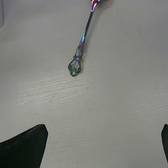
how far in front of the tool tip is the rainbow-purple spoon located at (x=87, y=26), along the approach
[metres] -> 0.251
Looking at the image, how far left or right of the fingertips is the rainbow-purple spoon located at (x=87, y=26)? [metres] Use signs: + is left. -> 0.030
